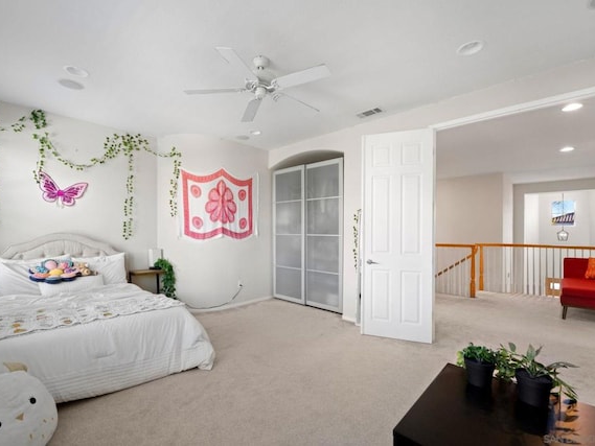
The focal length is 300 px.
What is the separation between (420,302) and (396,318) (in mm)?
328

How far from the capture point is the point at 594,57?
2538mm

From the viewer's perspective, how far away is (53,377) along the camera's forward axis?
6.66ft

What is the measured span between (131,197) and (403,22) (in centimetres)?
401

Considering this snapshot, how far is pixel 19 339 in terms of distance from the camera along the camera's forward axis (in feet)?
6.54

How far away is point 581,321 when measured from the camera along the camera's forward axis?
4152 millimetres

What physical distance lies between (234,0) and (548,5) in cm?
198

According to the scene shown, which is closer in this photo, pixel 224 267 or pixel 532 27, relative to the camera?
pixel 532 27

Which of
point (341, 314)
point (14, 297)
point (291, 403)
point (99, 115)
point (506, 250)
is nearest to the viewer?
point (291, 403)

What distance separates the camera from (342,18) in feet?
6.66

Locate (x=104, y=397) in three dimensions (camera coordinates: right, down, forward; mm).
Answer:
(-1463, 1319, 2220)

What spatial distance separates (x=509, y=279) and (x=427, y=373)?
582cm

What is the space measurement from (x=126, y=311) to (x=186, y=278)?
1998 mm

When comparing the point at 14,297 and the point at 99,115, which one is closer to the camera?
the point at 14,297

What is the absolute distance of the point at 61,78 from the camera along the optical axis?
9.13 feet

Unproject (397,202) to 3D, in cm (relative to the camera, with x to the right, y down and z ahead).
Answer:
(116, -24, 352)

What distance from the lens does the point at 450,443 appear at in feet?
3.67

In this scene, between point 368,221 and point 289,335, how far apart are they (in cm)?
166

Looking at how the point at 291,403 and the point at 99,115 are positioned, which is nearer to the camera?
the point at 291,403

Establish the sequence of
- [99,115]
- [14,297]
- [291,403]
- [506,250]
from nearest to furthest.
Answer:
[291,403] → [14,297] → [99,115] → [506,250]

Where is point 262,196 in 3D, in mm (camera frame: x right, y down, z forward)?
(-627, -468, 5380)

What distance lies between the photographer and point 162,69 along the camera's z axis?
2625 mm

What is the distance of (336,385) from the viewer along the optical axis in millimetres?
2414
